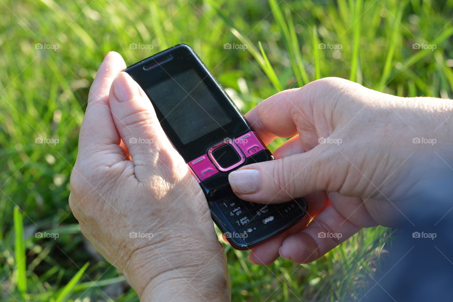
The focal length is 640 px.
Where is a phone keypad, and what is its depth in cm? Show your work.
Pixel: (256, 214)
Endpoints: (226, 215), (299, 213)
Size in the image = √((299 − 226)² + (215 − 213)²) = 73 px
True size ≈ 4.3 cm
Depth = focal length × true size / size in the image = 640 × 4.3 / 73 = 37.7 cm
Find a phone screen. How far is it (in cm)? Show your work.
Pixel: (188, 106)
Endpoints: (159, 82), (215, 129)
Size in the image = √((215 − 159)² + (129 − 82)²) = 73 px
True size ≈ 4.6 cm
Depth = focal length × true size / size in the image = 640 × 4.6 / 73 = 40.3 cm
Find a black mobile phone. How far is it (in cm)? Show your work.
Pixel: (212, 142)
Endpoints: (159, 53), (270, 237)
Size in the image = √((270 − 159)² + (237 − 53)²) = 215 px
True size ≈ 13.4 cm
Depth = focal length × true size / size in the image = 640 × 13.4 / 215 = 39.9 cm
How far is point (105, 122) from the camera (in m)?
0.37
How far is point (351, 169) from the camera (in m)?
0.35
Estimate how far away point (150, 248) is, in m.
0.35
